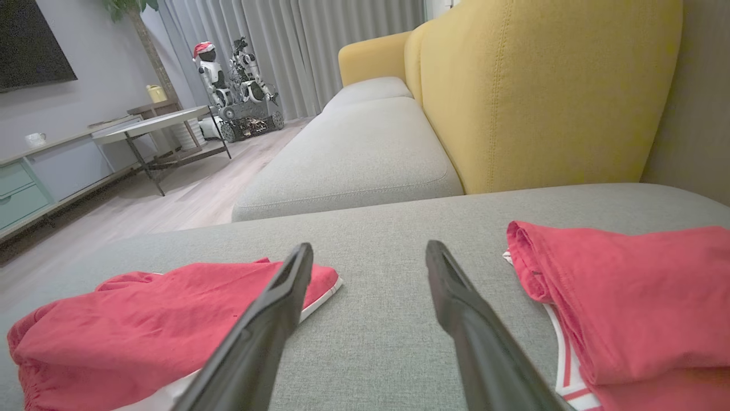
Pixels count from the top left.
Distance of point [61, 84] from the lens in m?
Answer:
2.014
For this photo, is point [142, 32] or point [680, 213] closer to the camera?
Answer:
point [680, 213]
How much distance separates the camera from point [657, 273] in m?
Answer:
0.200
Which one's nearer, point [635, 125] or point [362, 155]?
Answer:
point [635, 125]
What's the range from the camera to point [339, 14] in m?
Answer:
3.080
If you measured straight from point [339, 14] to point [61, 84] with a ruler, what would you get in m?
Answer:
2.633
Distance between point [142, 32] and point [680, 213] please
Report lengths in m.
Answer:
3.976
